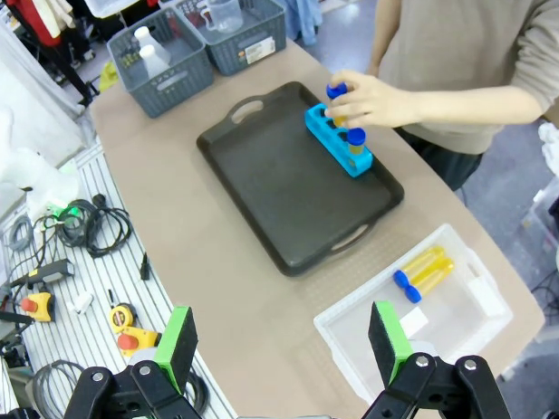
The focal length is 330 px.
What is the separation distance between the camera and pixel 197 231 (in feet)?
2.172

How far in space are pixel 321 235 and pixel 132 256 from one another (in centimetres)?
51.1

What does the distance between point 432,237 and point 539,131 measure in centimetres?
185.7

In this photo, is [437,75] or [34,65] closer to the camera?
[437,75]

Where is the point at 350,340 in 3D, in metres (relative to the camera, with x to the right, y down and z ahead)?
(0.126, 0.233, 0.545)

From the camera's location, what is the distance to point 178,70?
71.6 centimetres

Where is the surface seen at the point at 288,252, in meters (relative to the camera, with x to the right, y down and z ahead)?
(0.017, 0.082, 0.616)

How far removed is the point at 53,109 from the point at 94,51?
3.870 feet

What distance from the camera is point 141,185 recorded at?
0.727 m

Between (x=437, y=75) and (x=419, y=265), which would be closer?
(x=419, y=265)

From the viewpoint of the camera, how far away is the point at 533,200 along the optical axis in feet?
4.873

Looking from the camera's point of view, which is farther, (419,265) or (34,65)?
(34,65)

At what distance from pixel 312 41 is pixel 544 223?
174.0 centimetres

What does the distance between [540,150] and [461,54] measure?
169.9 centimetres

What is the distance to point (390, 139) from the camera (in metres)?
0.687

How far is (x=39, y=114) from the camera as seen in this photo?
5.034ft

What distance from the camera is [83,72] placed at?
235.0 cm

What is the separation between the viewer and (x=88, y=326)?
2.446 feet

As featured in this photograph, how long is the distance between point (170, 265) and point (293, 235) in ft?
0.846

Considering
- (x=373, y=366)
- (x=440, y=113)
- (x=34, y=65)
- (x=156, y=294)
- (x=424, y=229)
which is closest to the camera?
(x=440, y=113)

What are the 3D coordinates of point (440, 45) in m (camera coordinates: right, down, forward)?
(0.314, -0.321, 0.532)

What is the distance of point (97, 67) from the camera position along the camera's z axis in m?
2.341

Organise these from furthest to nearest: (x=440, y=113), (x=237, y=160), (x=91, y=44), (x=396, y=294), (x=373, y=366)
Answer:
(x=91, y=44) → (x=237, y=160) → (x=396, y=294) → (x=373, y=366) → (x=440, y=113)
